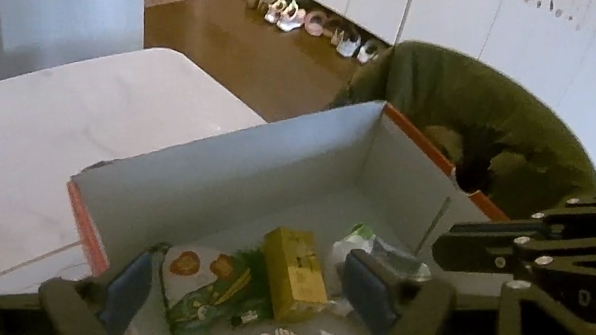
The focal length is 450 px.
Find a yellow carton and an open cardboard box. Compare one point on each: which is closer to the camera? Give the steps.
Yellow carton: pixel (295, 272), depth: about 32.2 cm
Open cardboard box: pixel (320, 153), depth: about 38.8 cm
Compare the depths: 32.2 < 38.8
Closer to the camera: yellow carton
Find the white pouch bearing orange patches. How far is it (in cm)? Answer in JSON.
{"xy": [189, 263], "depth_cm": 30.6}
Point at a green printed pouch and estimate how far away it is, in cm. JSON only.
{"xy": [213, 296], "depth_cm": 29.7}
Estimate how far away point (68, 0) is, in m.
1.15
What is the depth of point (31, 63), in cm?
119.0
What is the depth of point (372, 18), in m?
2.04
